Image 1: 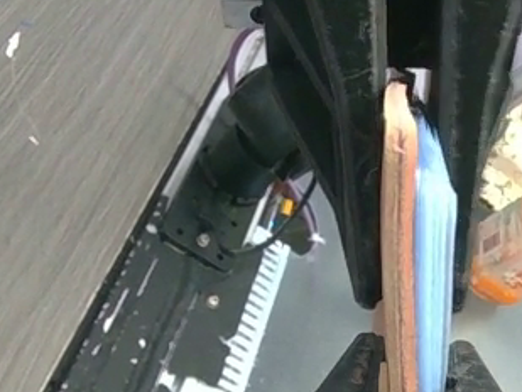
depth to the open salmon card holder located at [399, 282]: 105 mm
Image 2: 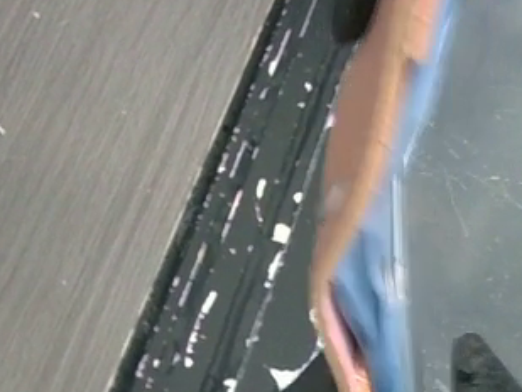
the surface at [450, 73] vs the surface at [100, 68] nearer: The surface at [100, 68]
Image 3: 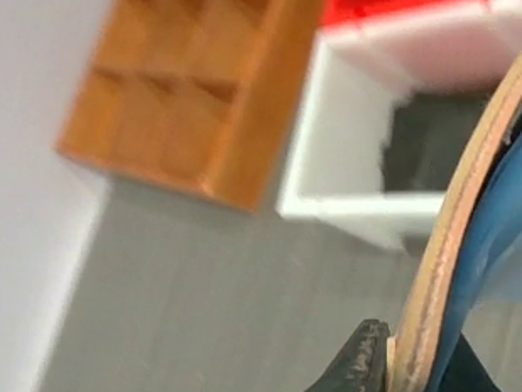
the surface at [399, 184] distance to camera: 461 mm
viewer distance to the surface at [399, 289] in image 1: 105 mm
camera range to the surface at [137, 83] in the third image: 692 mm
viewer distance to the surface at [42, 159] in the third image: 746 mm
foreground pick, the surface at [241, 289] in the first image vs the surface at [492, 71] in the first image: The surface at [492, 71] in the first image
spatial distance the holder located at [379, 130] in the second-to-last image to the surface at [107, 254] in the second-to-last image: 409 mm
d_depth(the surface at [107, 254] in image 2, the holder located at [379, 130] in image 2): 394 mm
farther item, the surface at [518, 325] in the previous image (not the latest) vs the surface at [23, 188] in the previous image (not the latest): The surface at [518, 325] in the previous image (not the latest)
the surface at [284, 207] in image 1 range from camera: 727 mm
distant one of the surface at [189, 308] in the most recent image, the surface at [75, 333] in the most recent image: The surface at [75, 333] in the most recent image
